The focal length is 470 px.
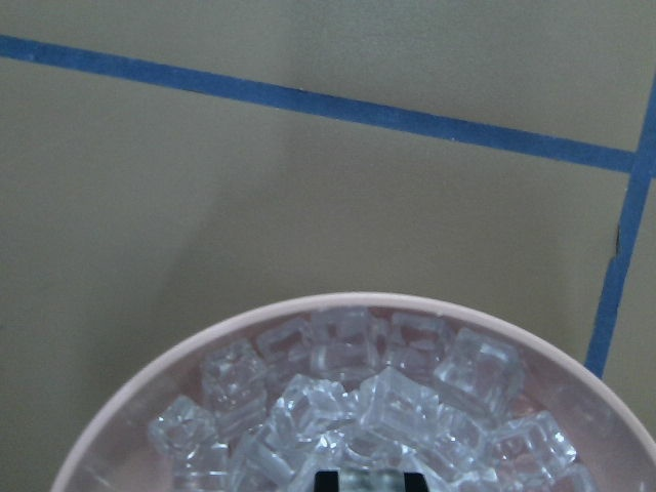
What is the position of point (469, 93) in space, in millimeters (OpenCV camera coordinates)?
(65, -70, 219)

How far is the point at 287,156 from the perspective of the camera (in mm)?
223

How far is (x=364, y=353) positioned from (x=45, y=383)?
16.6 cm

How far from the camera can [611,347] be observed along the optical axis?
229 mm

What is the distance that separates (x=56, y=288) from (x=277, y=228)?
4.40 inches

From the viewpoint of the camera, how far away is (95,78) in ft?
0.724

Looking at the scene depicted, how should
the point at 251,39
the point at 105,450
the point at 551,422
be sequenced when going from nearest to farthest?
1. the point at 105,450
2. the point at 551,422
3. the point at 251,39

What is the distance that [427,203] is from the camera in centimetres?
22.4

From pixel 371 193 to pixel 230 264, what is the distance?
2.99 inches

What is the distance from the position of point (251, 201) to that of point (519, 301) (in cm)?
13.7

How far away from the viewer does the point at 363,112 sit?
0.220 m

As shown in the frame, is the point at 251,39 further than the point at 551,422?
Yes

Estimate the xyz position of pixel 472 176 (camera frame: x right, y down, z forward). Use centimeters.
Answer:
(6.7, -3.2, 22.3)

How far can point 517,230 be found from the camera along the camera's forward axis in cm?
22.5

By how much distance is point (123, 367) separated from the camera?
23.4 cm

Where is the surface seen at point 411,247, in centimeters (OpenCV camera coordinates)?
(3.9, 0.1, 22.6)

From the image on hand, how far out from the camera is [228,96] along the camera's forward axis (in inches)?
8.69

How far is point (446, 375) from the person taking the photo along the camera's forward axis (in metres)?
0.176

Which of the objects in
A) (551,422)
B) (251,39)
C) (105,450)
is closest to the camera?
(105,450)

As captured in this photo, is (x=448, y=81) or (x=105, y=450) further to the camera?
(x=448, y=81)

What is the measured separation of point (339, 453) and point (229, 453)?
0.045m

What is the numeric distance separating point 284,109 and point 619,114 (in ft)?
0.510
